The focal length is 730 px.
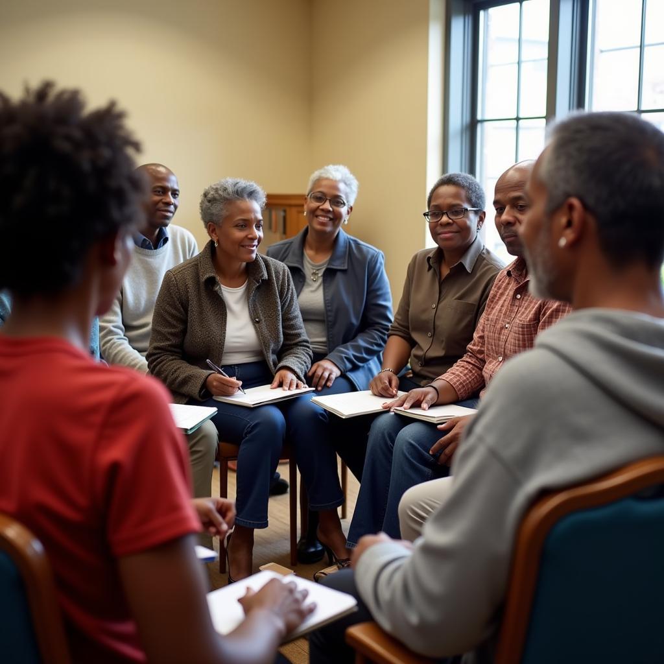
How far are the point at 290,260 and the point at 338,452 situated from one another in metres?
0.98

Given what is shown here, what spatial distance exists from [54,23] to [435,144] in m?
2.27

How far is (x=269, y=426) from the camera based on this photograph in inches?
101

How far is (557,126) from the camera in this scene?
3.58 ft

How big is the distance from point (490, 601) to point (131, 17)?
4.35m

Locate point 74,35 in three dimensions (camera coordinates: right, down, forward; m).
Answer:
(-1.49, -1.72, 4.23)

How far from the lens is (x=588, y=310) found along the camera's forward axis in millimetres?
981

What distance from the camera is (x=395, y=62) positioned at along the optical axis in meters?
4.29

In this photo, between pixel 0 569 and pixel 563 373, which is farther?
pixel 563 373

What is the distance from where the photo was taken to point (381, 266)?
3.37 m

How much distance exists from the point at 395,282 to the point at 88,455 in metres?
3.71

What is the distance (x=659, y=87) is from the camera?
3240mm

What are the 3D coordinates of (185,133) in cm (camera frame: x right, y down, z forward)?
(-93, -126, 466)

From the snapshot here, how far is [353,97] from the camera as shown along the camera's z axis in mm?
4684

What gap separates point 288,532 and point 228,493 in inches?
19.3

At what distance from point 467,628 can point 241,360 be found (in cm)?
199

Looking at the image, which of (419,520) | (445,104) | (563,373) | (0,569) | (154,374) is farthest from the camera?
(445,104)

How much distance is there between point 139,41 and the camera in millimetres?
4441

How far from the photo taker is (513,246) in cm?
235

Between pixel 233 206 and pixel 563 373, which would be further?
pixel 233 206

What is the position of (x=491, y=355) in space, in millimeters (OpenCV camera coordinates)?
(523, 76, 2402)

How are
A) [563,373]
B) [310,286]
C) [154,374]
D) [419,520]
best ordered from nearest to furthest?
[563,373]
[419,520]
[154,374]
[310,286]

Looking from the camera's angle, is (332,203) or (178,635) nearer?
(178,635)
